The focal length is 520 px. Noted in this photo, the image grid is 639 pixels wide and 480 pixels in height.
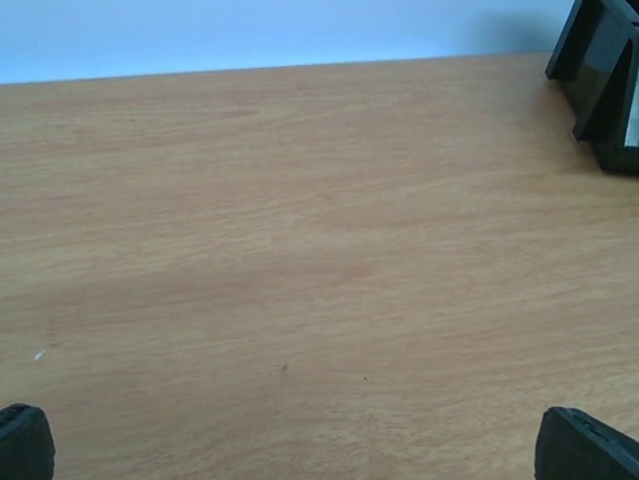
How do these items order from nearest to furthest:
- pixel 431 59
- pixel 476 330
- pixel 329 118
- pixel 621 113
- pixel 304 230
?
1. pixel 476 330
2. pixel 304 230
3. pixel 621 113
4. pixel 329 118
5. pixel 431 59

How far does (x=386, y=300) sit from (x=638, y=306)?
121mm

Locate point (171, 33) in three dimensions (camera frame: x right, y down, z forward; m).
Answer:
(-0.114, -0.158, 0.396)

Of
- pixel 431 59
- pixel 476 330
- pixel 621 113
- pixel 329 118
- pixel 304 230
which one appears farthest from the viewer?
pixel 431 59

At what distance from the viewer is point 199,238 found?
263mm

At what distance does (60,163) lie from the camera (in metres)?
0.30

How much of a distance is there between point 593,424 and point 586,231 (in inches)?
9.17

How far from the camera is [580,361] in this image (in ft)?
0.74

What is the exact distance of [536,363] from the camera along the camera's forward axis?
8.78 inches

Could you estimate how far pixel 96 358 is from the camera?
0.21m

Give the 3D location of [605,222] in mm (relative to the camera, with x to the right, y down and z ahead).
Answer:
(160, -10, 300)

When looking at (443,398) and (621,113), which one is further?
(621,113)

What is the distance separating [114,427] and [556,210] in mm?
257

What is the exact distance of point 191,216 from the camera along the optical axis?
0.28 metres

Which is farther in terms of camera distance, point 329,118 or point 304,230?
point 329,118

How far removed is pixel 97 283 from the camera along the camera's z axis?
0.773 ft

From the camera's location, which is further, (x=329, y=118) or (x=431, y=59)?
(x=431, y=59)

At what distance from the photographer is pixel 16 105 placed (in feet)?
1.13

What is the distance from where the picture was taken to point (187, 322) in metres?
0.22

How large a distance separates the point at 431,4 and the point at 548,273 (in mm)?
275

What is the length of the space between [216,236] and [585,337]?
0.18 metres

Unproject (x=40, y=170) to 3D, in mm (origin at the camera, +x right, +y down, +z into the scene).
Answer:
(-163, -41, 294)

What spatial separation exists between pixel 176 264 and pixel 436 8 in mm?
328
